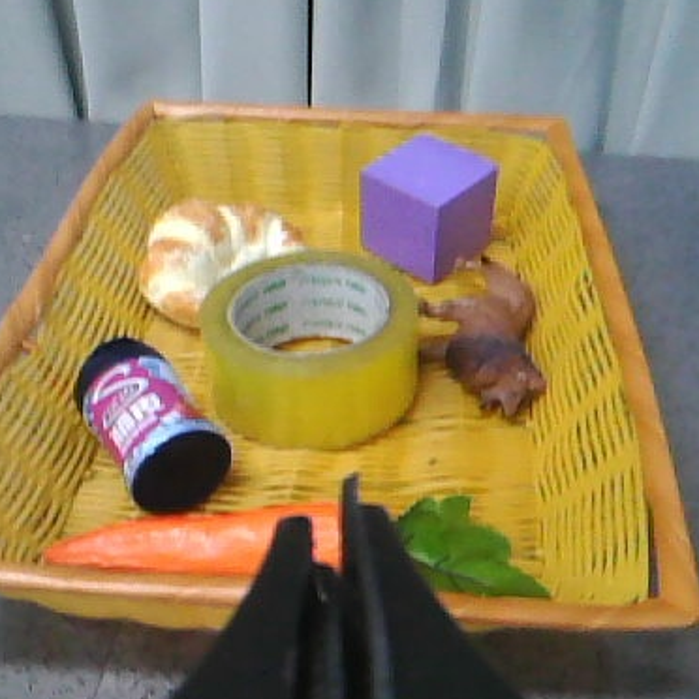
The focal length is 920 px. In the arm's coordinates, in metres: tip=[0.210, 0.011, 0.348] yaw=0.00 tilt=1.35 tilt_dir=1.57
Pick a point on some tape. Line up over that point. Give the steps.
Tape: at (333, 397)
Where the gripper would land: below the image
Error right in the image ≈ 0.002 m
Error up in the image ≈ 0.262 m
Image right, in the arm's axes = (cos(yaw), sin(yaw)) = (cos(0.00), sin(0.00)) = (1.000, 0.000)
Image up, in the arm's axes = (-sin(yaw), cos(yaw)) = (0.000, 1.000)
Move = error right · image right + error up · image up = 0.002 · (1.000, 0.000) + 0.262 · (0.000, 1.000) = (0.002, 0.262) m
Goal = tip + move = (0.210, 0.011) + (0.002, 0.262) = (0.212, 0.273) m
Length of the move = √(0.002² + 0.262²) = 0.262 m
Lined up already (within 0.02 m)? 0.262 ≥ 0.02, so no
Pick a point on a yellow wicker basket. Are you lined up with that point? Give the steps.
Yellow wicker basket: at (12, 474)
Where the gripper would land: below the image
Error right in the image ≈ -0.135 m
Error up in the image ≈ 0.217 m
Image right, in the arm's axes = (cos(yaw), sin(yaw)) = (cos(0.00), sin(0.00)) = (1.000, 0.000)
Image up, in the arm's axes = (-sin(yaw), cos(yaw)) = (0.000, 1.000)
Move = error right · image right + error up · image up = -0.135 · (1.000, 0.000) + 0.217 · (0.000, 1.000) = (-0.135, 0.217) m
Goal = tip + move = (0.210, 0.011) + (-0.135, 0.217) = (0.075, 0.228) m
Length of the move = √((-0.135)² + 0.217²) = 0.256 m
Lined up (within 0.02 m)? 0.256 ≥ 0.02, so no
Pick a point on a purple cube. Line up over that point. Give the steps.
Purple cube: at (429, 190)
Where the gripper would land: below the image
Error right in the image ≈ 0.059 m
Error up in the image ≈ 0.408 m
Image right, in the arm's axes = (cos(yaw), sin(yaw)) = (cos(0.00), sin(0.00)) = (1.000, 0.000)
Image up, in the arm's axes = (-sin(yaw), cos(yaw)) = (0.000, 1.000)
Move = error right · image right + error up · image up = 0.059 · (1.000, 0.000) + 0.408 · (0.000, 1.000) = (0.059, 0.408) m
Goal = tip + move = (0.210, 0.011) + (0.059, 0.408) = (0.269, 0.419) m
Length of the move = √(0.059² + 0.408²) = 0.412 m
Lined up already (within 0.02 m)? 0.412 ≥ 0.02, so no
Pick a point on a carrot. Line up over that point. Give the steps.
Carrot: at (170, 543)
Where the gripper would land: below the image
Error right in the image ≈ -0.064 m
Error up in the image ≈ 0.182 m
Image right, in the arm's axes = (cos(yaw), sin(yaw)) = (cos(0.00), sin(0.00)) = (1.000, 0.000)
Image up, in the arm's axes = (-sin(yaw), cos(yaw)) = (0.000, 1.000)
Move = error right · image right + error up · image up = -0.064 · (1.000, 0.000) + 0.182 · (0.000, 1.000) = (-0.064, 0.182) m
Goal = tip + move = (0.210, 0.011) + (-0.064, 0.182) = (0.146, 0.193) m
Length of the move = √((-0.064)² + 0.182²) = 0.193 m
Lined up already (within 0.02 m)? 0.193 ≥ 0.02, so no
